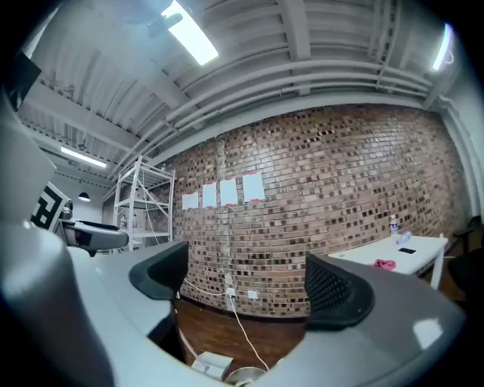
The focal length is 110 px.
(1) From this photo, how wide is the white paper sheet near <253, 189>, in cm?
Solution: Approximately 20.1 cm
